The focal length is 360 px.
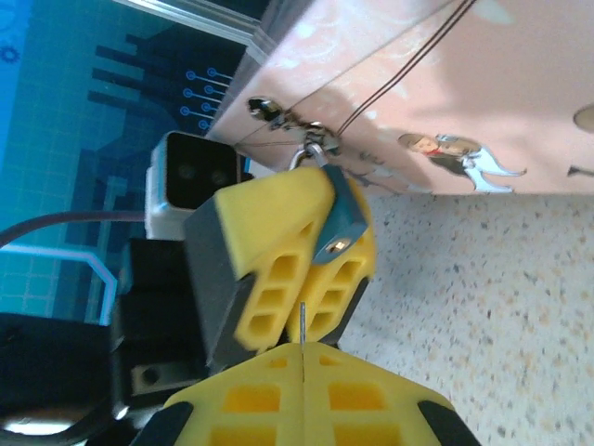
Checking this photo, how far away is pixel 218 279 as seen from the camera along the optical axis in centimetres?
11.8

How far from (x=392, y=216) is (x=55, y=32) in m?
0.717

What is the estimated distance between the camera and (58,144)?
64.2cm

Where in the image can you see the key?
[303,323]

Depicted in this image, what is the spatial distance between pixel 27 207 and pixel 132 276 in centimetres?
63.1

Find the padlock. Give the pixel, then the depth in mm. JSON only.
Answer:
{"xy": [339, 222], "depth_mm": 110}

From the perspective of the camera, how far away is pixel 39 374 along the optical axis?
6.73 inches

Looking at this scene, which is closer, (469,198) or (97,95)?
(469,198)

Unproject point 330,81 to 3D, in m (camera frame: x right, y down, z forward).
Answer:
(0.008, -0.036, 0.090)

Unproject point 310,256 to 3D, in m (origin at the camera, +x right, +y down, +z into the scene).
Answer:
(0.004, 0.010, 0.118)

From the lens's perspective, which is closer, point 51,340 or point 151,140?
point 51,340

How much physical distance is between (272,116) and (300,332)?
77 millimetres

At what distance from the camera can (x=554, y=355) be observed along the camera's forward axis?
0.138m

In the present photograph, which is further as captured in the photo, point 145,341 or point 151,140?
point 151,140

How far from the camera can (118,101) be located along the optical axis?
678mm

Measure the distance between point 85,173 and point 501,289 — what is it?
2.300 feet

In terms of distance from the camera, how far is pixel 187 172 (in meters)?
0.181

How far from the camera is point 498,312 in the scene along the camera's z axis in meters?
0.162

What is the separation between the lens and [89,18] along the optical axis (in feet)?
2.159
